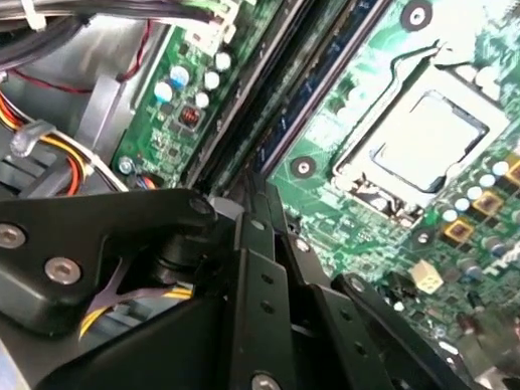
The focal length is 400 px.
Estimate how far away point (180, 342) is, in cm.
7.5
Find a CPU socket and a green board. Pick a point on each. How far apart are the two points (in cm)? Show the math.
CPU socket: pixel (431, 124), depth ≈ 17.0 cm
Green board: pixel (488, 28), depth ≈ 15.3 cm
Offset across the image ≈ 3.6 cm
Depth offset = 17.0 - 15.3 = 1.7 cm
Straight-line distance = sqrt(offset across the image^2 + depth offset^2) = sqrt(3.6^2 + 1.7^2) = 4.0 cm
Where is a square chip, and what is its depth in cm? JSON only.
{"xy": [490, 202], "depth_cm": 18.5}
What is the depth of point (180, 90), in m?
0.168
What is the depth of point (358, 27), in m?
0.155
